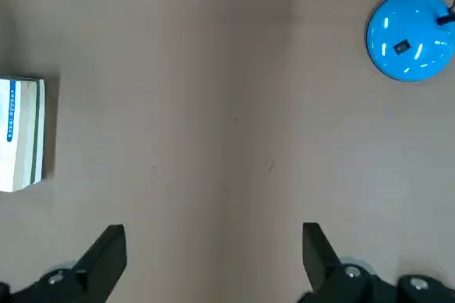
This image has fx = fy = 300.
Query: Does the end effector have to travel left to line up with the book @ (12,100)? Yes or no?
Result: Yes
Query: Can you tell me how I should move the hand, sideways, vertically and forward or back, to get to the blue lamp @ (411,40), in cm?
Result: 28 right, 14 up and 32 forward
Query: If the gripper moves 46 centimeters in the direction it points, is it still short of the book @ (12,100), or not? Yes or no?
Result: No
